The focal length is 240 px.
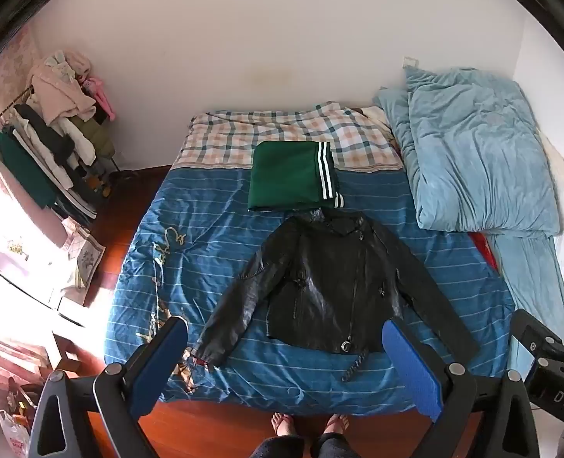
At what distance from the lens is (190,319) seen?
595mm

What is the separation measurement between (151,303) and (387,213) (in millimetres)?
840

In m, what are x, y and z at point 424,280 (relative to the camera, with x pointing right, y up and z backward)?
(0.423, -0.146, -0.600)

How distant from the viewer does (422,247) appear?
0.683m

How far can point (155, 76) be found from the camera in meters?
1.042

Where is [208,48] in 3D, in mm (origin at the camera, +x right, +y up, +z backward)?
(-383, 961, -936)

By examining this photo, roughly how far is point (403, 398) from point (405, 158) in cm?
89.4

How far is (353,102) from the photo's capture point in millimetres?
1141

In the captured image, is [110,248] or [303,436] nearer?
[303,436]

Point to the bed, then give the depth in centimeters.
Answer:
(455, 264), 62.7 centimeters

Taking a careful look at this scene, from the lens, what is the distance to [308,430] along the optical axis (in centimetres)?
68.9

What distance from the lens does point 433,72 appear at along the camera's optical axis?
33.76 inches

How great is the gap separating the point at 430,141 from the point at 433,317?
679 mm

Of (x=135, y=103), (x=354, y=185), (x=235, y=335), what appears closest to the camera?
(x=235, y=335)

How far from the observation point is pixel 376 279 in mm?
624

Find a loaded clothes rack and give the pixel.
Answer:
(53, 136)

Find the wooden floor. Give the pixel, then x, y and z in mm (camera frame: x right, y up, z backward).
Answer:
[212,438], at (-299, -875, -672)

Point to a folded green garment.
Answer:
(291, 175)

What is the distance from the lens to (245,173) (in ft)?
3.099

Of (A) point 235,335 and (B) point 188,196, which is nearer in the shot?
(A) point 235,335

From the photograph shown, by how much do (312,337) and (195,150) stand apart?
0.973 metres
